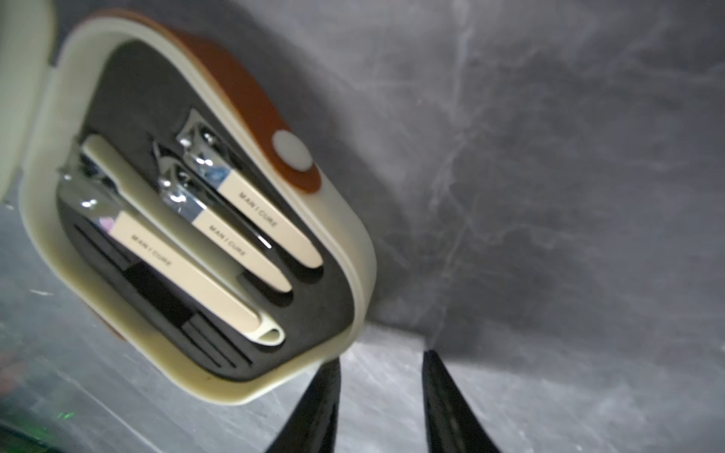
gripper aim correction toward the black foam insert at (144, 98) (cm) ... 5.8 to the left / 8.6 up
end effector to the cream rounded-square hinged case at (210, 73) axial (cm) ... 0.7
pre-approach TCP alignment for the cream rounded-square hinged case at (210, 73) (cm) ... 3.8 to the left / 9.1 up
